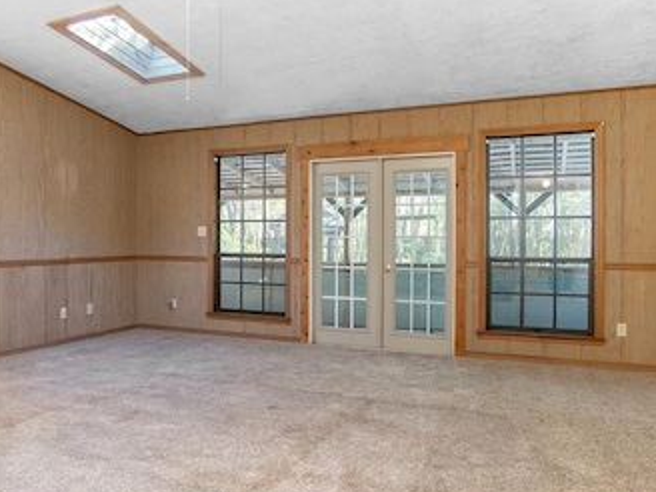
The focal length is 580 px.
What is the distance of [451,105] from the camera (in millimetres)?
6124

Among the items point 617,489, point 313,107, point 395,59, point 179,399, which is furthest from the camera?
point 313,107

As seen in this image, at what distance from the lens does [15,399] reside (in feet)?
13.0

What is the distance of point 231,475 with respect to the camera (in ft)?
9.37

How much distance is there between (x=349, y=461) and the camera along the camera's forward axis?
3.13m

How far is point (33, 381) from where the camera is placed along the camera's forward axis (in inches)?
176

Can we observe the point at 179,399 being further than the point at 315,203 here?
No

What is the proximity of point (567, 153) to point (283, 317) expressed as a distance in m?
3.43

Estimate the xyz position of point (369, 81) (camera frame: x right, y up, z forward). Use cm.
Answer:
(36, 160, 569)

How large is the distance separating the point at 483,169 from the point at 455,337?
5.64 feet

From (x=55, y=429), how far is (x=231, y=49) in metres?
3.51

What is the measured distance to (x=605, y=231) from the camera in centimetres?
576

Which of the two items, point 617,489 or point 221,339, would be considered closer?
point 617,489

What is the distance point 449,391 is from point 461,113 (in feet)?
9.45

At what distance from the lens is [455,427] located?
380 centimetres

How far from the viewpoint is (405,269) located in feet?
20.7

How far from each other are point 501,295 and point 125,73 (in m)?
4.49

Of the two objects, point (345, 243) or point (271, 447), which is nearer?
point (271, 447)

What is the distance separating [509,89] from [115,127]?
453cm

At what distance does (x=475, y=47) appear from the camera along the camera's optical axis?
5004mm

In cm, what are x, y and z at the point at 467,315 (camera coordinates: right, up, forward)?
(135, -69, 609)

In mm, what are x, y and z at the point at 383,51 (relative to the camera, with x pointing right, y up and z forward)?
(444, 1698, 5124)

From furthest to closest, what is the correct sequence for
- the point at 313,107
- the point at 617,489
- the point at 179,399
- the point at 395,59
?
the point at 313,107 > the point at 395,59 > the point at 179,399 > the point at 617,489
